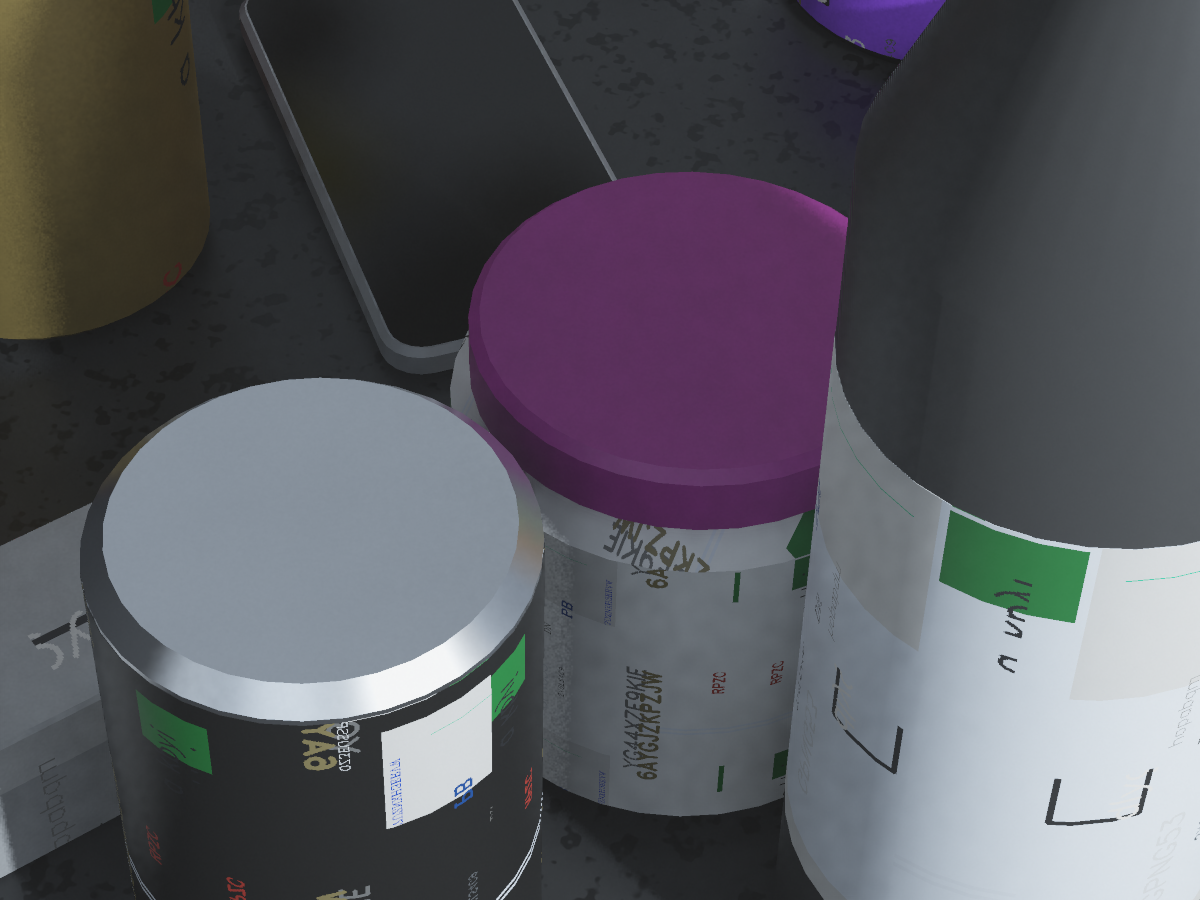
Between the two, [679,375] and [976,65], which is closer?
[976,65]

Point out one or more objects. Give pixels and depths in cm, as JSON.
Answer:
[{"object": "can", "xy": [321, 650], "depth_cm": 42.7}]

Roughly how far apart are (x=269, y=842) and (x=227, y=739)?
2.5cm

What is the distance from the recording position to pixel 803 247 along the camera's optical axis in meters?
0.515

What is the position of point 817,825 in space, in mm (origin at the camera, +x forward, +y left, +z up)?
(473, -37, -63)

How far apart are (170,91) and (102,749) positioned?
0.510ft

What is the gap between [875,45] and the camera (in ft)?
2.303

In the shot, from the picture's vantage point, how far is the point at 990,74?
364mm

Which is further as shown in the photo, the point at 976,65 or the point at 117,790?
the point at 117,790

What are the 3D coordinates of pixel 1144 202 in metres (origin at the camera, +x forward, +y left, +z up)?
(0.357, -0.069, 0.032)

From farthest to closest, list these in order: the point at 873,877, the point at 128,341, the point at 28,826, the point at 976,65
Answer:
the point at 128,341 → the point at 28,826 → the point at 873,877 → the point at 976,65

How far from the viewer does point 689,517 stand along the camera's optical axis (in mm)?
481

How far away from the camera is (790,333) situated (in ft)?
1.637

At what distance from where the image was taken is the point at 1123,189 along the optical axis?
357 millimetres

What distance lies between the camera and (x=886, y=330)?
38.9 centimetres

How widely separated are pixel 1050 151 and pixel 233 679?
14.9 cm

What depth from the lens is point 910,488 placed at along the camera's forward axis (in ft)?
1.316

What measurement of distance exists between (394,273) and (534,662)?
20.0cm
